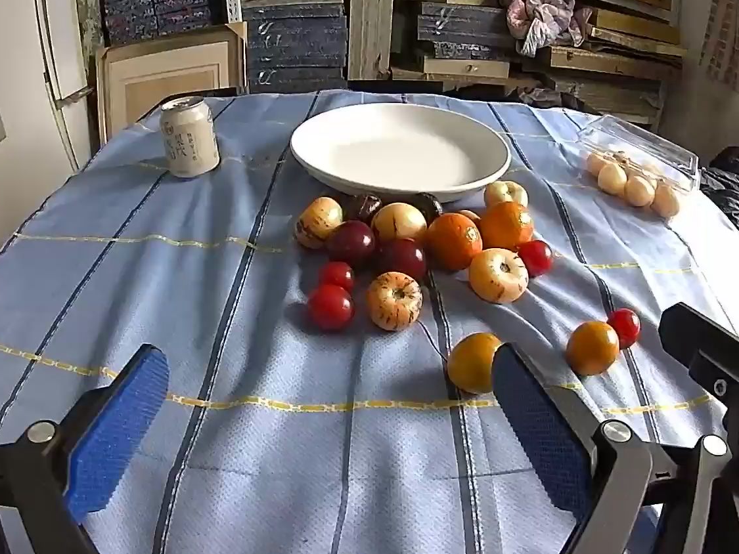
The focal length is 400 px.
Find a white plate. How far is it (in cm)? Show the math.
Pixel: (381, 148)
Endpoints: (291, 141), (510, 159)
Apparent size = sqrt((510 - 291)^2 + (159 - 141)^2) = 220 px
Actual size ≈ 25.6 cm
Depth = focal length * actual size / apparent size = 400 * 25.6 / 220 = 46.5 cm
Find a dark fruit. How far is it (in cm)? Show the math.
Pixel: (400, 255)
Endpoints: (377, 252), (426, 262)
Apparent size = sqrt((426 - 377)^2 + (262 - 252)^2) = 50 px
Actual size ≈ 3.7 cm
Depth = focal length * actual size / apparent size = 400 * 3.7 / 50 = 29.6 cm
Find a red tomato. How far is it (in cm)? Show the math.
Pixel: (330, 308)
Endpoints: (314, 290), (347, 323)
Apparent size = sqrt((347 - 314)^2 + (323 - 290)^2) = 47 px
Actual size ≈ 3.1 cm
Depth = focal length * actual size / apparent size = 400 * 3.1 / 47 = 26.4 cm
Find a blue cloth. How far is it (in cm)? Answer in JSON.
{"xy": [313, 480], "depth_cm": 18.8}
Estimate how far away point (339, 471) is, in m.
0.19
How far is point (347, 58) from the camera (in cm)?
148.0
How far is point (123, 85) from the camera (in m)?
1.41
